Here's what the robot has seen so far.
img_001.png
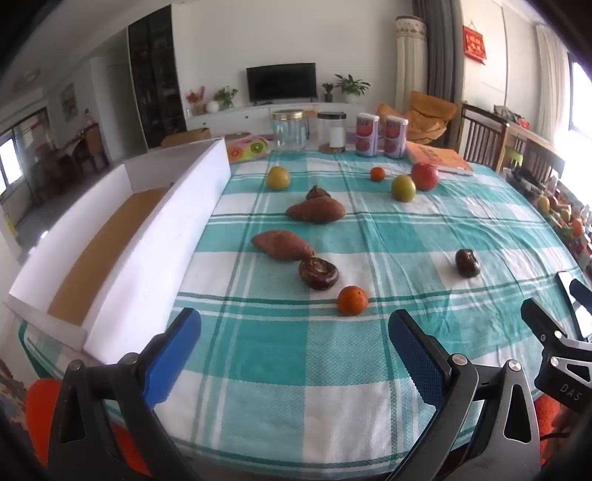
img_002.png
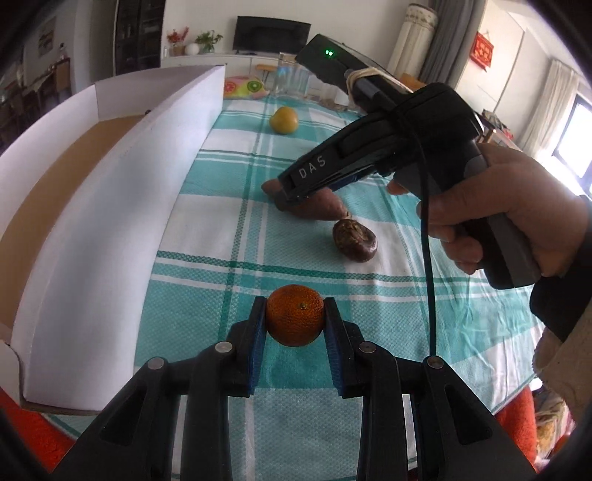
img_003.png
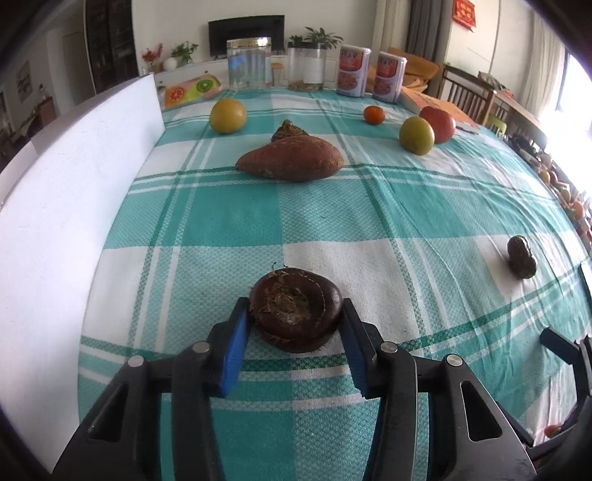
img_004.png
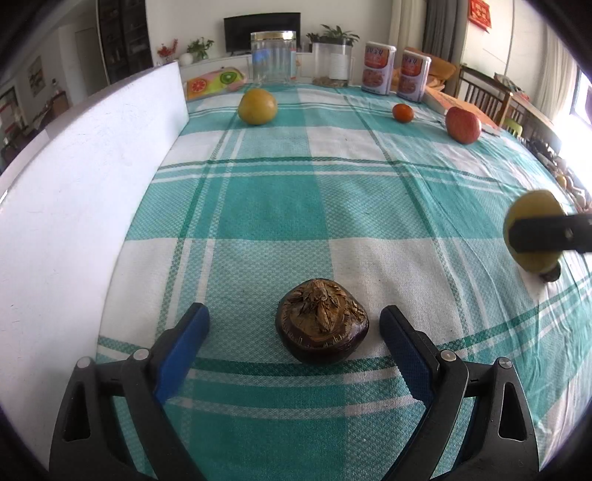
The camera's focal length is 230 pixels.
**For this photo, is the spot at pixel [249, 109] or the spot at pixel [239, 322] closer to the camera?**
The spot at pixel [239, 322]

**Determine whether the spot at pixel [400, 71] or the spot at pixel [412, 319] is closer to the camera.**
The spot at pixel [412, 319]

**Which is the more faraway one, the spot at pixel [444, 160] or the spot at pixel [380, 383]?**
The spot at pixel [444, 160]

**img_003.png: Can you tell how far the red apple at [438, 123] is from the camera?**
0.262m

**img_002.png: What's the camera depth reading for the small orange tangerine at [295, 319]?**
0.103m

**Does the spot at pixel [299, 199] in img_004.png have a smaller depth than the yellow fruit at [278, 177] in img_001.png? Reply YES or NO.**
YES

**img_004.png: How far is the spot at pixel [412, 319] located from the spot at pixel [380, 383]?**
0.041m

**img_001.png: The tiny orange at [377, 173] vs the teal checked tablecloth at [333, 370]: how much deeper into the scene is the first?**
0.272m

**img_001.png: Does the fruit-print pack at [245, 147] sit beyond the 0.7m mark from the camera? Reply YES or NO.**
NO

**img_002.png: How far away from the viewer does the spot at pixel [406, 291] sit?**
0.200m

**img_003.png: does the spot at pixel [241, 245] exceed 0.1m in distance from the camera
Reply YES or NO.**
YES

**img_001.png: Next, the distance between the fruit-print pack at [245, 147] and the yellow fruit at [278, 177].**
0.229m

